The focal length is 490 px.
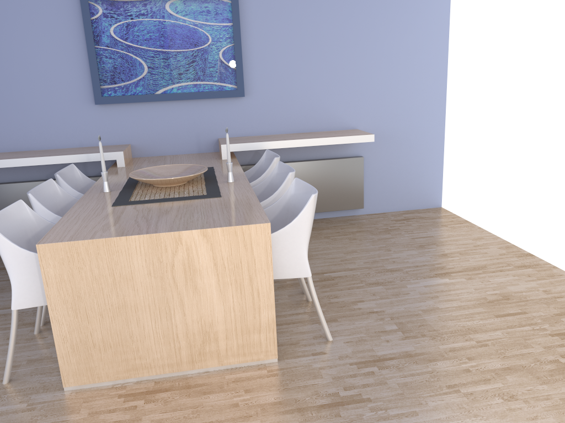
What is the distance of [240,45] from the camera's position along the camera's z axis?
13.6 ft

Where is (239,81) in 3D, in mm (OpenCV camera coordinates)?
(-369, -1126, 4224)

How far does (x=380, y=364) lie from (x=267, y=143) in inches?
86.3

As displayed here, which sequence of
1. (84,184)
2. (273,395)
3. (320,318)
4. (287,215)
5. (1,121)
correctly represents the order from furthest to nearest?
(1,121) > (84,184) > (287,215) > (320,318) > (273,395)

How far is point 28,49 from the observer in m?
3.95

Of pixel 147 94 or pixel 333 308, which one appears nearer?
pixel 333 308

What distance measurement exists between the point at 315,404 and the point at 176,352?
0.70 m

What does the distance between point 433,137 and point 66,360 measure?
377 cm

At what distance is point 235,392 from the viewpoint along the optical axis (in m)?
2.19

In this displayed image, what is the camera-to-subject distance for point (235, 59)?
164 inches

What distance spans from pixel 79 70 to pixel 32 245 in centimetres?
202

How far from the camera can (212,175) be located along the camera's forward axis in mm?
3344

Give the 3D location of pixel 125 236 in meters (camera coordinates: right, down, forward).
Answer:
(-0.68, 0.11, 2.12)

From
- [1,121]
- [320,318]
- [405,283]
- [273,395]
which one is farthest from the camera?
[1,121]

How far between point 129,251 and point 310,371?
3.31 feet

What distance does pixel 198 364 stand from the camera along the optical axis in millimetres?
2340

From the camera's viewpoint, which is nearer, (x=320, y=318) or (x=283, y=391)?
(x=283, y=391)

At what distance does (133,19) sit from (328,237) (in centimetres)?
241

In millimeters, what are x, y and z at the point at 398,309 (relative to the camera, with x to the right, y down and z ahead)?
(684, 577, 2882)

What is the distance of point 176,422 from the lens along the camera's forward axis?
2.01 metres

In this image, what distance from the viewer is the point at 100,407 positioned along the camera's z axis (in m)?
2.14

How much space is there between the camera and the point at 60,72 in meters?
4.03

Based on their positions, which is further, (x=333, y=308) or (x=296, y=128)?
(x=296, y=128)
